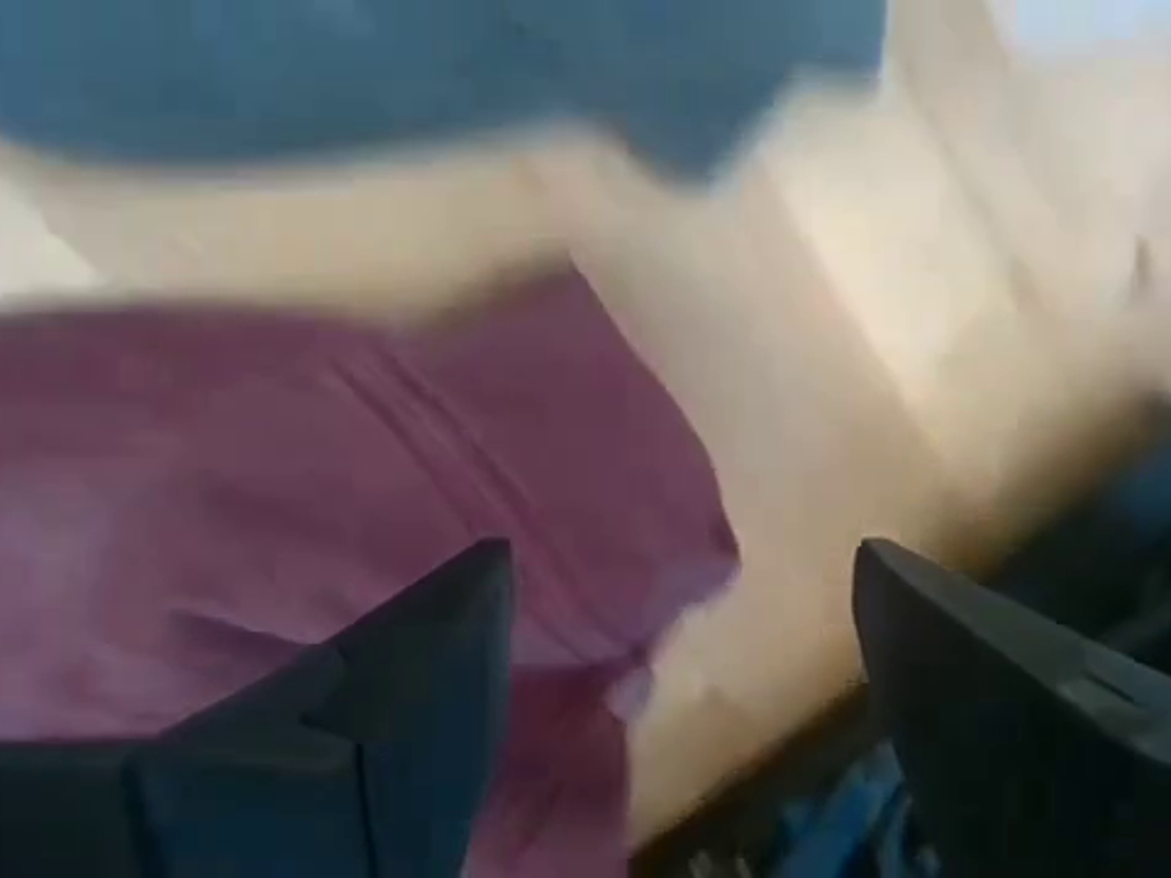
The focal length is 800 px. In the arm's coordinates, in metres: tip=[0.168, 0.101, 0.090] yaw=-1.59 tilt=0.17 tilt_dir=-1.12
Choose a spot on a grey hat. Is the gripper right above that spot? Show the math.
Grey hat: at (335, 71)
Going straight down, the gripper lands at: (607, 392)
Gap right in the picture ≈ -0.061 m
Gap up in the picture ≈ 0.077 m
Picture right, in the arm's axes = (cos(yaw), sin(yaw)) = (cos(-1.59), sin(-1.59)) = (-0.019, -1.000)
Picture up, in the arm's axes = (-sin(yaw), cos(yaw)) = (1.000, -0.019)
Move = gap right × picture right + gap up × picture up = -0.061 × (-0.019, -1.000) + 0.077 × (1.000, -0.019) = (0.078, 0.060) m
New position = tip + move = (0.168, 0.101) + (0.078, 0.060) = (0.246, 0.161) m
Length of the move = √(0.078² + 0.060²) = 0.098 m
Lined up (within 0.02 m)? 0.098 ≥ 0.02, so no
